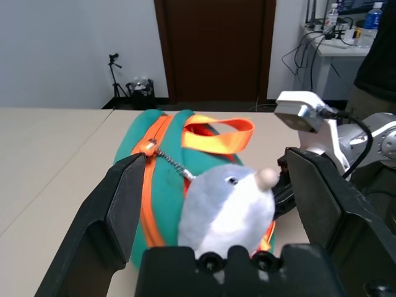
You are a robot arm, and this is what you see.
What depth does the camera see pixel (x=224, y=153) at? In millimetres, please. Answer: 222 mm, roughly.
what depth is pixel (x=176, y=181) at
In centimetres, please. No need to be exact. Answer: Maybe 20 cm.
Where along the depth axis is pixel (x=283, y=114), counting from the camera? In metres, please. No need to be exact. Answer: Roughly 0.26 m.
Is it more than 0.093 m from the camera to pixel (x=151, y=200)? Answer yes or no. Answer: yes
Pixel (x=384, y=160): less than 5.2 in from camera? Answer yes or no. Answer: no
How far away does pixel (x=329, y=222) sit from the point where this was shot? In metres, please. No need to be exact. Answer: Roughly 0.08 m.
